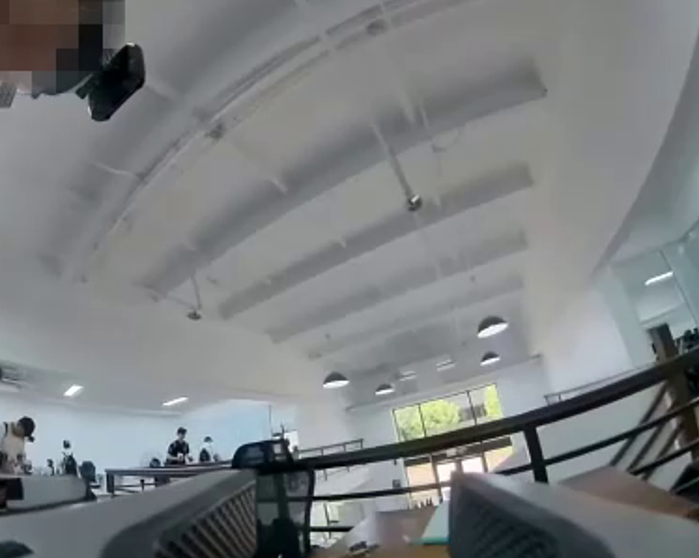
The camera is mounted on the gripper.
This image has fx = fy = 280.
What is the distance between the camera and the spot at (137, 292) (m)? Answer in a sentence.
The distance between the lens and the spot at (137, 292) is 3.81 meters.

Estimate the real-world distance between the spot at (144, 284) and the pouch at pixel (438, 525). Report lengths in m. Answer in a sentence.
From the spot at (144, 284) to the pouch at pixel (438, 525) it is 4.74 meters.

Of the two, the spot at (447, 116) and the pouch at pixel (438, 525), which one is farther back? Answer in a sentence.
Of the pair the spot at (447, 116) and the pouch at pixel (438, 525), the one farther out is the spot at (447, 116).

I want the one farther from the camera, the spot at (584, 478) or the spot at (148, 193). Answer in a sentence.
Depth comparison of the spot at (584, 478) and the spot at (148, 193): the farther is the spot at (148, 193).

Quick one: depth of the spot at (144, 284) (m)? Answer in a sentence.
The camera's distance to the spot at (144, 284) comes out to 3.80 meters.

